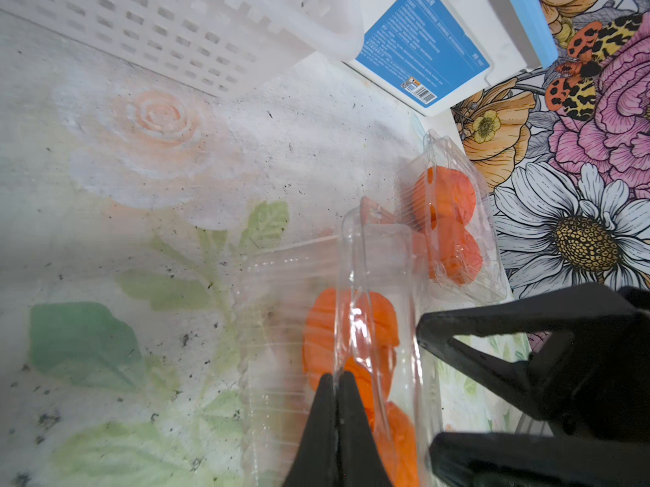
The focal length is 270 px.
what depth is the spot at pixel 127,16 at
[inches] No need to be exact. Leave out the unit. 5
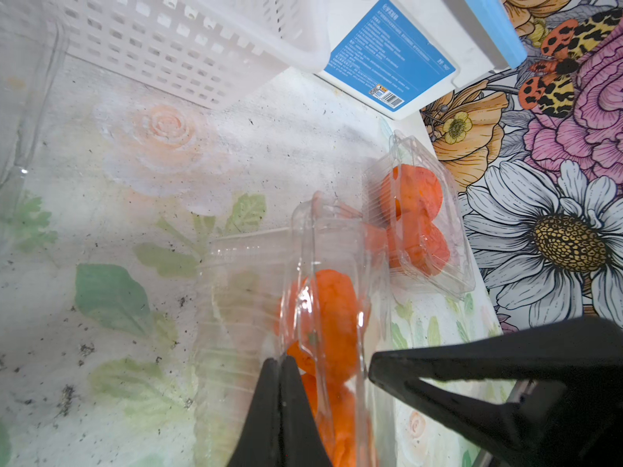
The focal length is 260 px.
what depth is the spot at pixel 234,188 at
[inches] No need to be exact. Leave out the unit. 9
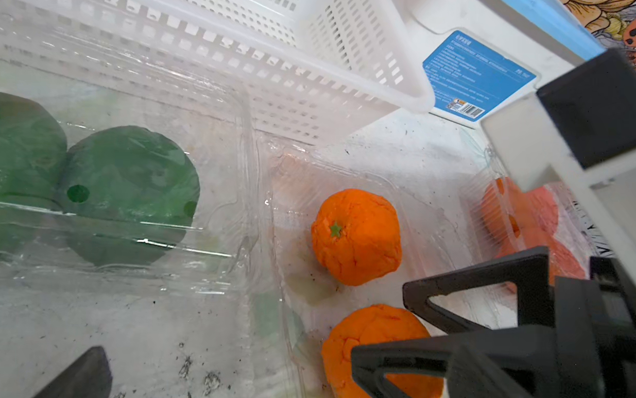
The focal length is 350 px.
what depth is the spot at pixel 550,153 at
[inches] No need to be exact. Leave out the unit. 5
